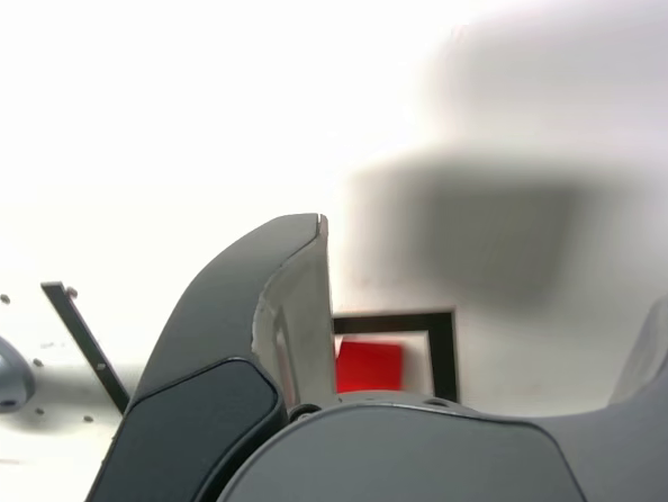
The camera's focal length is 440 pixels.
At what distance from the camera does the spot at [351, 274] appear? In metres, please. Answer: Approximately 0.265 metres.
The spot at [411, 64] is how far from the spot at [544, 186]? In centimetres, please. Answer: Roughly 8.9 centimetres in a straight line.
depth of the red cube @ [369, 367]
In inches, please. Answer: Somewhere near 10.6 inches.
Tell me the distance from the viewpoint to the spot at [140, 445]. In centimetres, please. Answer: Estimated at 6.3 centimetres.
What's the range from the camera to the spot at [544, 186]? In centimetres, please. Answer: 22.1 centimetres, roughly.
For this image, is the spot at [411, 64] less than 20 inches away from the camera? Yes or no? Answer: yes
